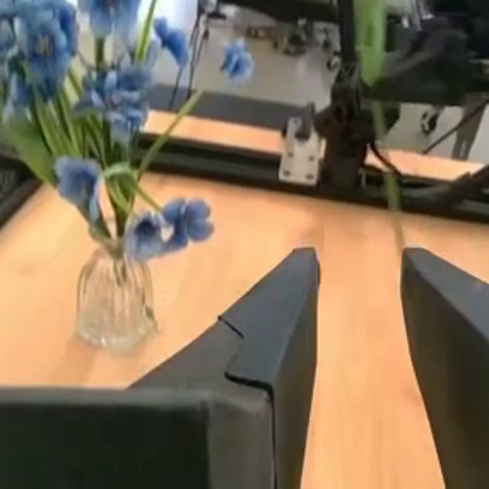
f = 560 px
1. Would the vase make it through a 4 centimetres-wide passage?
no
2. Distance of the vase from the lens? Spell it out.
forty-eight centimetres
